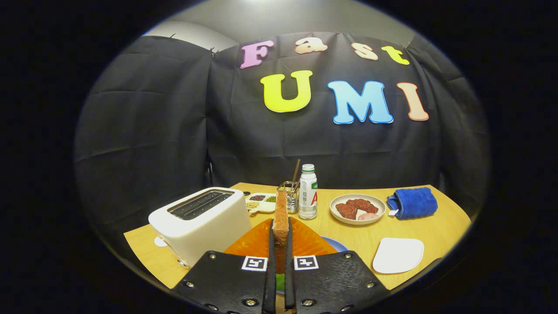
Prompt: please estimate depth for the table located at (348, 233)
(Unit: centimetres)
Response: 32.8 cm

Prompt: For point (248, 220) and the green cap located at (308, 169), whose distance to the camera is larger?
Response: the green cap located at (308, 169)

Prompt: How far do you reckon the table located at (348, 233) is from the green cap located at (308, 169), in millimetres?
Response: 264 mm

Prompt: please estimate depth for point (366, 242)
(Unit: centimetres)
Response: 26.3 cm

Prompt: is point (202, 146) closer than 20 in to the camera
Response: no

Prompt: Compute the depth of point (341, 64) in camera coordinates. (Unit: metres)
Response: 0.615 m

